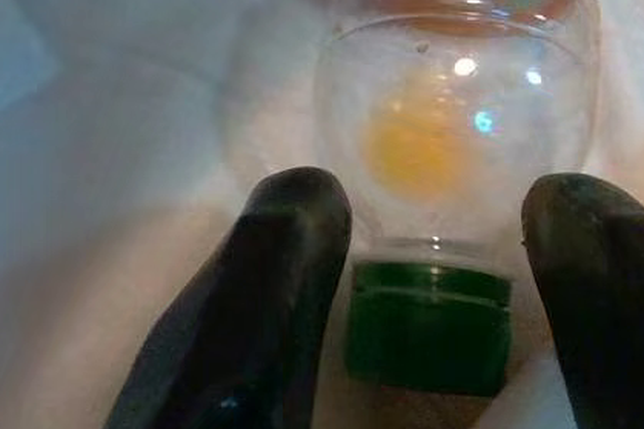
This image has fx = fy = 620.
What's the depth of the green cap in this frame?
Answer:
10.6 cm
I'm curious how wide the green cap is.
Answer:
2.9 cm
